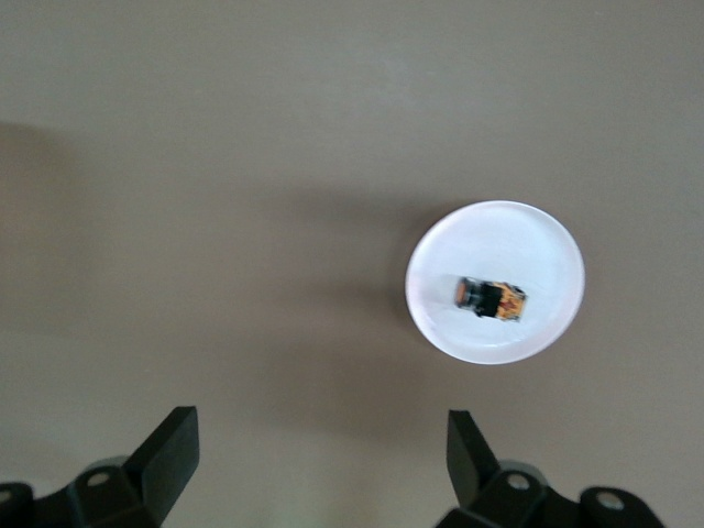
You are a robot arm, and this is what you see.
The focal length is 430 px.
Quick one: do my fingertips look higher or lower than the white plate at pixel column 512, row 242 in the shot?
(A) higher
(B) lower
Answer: (B)
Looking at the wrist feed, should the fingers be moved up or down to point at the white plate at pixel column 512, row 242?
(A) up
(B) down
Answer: (A)
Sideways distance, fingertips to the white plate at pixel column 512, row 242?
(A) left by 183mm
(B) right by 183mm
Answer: (B)
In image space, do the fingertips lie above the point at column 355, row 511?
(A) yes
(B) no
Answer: (A)
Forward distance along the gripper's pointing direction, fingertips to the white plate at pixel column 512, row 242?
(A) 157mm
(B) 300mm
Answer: (B)
